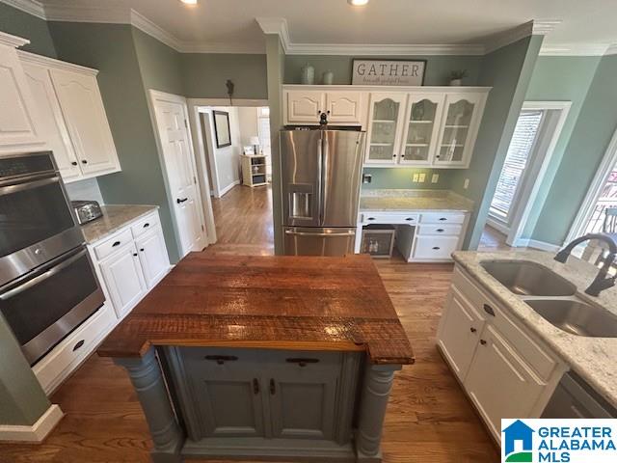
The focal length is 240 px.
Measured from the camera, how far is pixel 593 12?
207 cm

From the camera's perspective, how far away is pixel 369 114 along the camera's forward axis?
2.98 metres

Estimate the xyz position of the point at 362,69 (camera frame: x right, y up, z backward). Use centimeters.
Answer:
(68, 203, -307)

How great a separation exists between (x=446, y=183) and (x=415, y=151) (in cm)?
76

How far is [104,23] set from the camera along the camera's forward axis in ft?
7.21

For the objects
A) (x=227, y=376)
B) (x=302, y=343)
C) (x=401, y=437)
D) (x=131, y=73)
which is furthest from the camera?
(x=131, y=73)

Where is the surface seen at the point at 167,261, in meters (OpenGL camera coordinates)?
(-1.73, -0.37, -2.99)

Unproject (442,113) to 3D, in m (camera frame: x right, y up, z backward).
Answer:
(1.63, 1.44, -2.99)

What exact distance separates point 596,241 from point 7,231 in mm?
3479

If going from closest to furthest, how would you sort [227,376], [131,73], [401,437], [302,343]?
[302,343] < [227,376] < [401,437] < [131,73]

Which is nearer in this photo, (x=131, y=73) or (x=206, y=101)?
(x=131, y=73)

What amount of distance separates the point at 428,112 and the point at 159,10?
2985 millimetres

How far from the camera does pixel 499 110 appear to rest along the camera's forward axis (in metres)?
2.69

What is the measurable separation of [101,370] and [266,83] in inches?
135

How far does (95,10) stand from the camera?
2121mm

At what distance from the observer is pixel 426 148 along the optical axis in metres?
3.21

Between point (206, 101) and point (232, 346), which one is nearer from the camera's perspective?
point (232, 346)

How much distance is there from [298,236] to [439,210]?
1.82 meters

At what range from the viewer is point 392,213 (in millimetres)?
3170

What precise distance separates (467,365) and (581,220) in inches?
137

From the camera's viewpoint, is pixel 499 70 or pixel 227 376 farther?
pixel 499 70

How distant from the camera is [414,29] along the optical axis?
2488 millimetres

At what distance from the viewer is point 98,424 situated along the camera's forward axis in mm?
1533
